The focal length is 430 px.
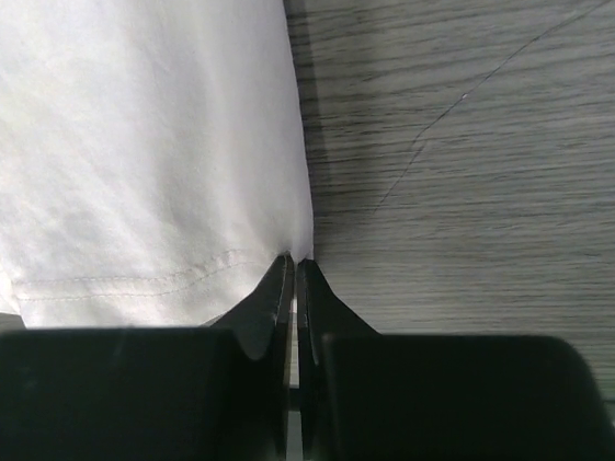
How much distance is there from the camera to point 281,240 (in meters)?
0.135

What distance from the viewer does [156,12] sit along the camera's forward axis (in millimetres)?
107

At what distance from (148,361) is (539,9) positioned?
0.364 ft

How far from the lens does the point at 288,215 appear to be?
0.130 m

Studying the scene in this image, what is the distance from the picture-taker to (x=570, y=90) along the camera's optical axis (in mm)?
106

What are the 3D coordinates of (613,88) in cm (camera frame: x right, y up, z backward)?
(7.6, 3.5, -10.5)

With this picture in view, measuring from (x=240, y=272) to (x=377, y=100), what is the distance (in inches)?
2.81

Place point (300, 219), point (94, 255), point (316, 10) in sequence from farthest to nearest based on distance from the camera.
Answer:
point (94, 255) → point (300, 219) → point (316, 10)

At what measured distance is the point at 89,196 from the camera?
0.140 m

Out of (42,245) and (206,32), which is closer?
(206,32)

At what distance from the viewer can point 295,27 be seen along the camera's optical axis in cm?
10.7

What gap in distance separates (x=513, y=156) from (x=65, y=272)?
0.157m

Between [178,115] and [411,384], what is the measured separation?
0.354 ft

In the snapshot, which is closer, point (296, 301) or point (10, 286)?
point (296, 301)

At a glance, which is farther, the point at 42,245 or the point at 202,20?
the point at 42,245

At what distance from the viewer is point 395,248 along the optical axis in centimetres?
14.2

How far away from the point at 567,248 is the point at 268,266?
0.094m

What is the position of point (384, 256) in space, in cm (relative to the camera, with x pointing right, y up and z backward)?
(2.6, -0.9, -14.5)

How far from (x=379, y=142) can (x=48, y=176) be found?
10.8 cm

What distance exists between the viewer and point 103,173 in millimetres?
134

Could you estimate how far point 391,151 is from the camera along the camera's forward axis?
12.3cm

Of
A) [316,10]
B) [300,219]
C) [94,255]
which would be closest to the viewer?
[316,10]

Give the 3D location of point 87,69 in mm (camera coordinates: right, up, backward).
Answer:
(-64, 46, -121)
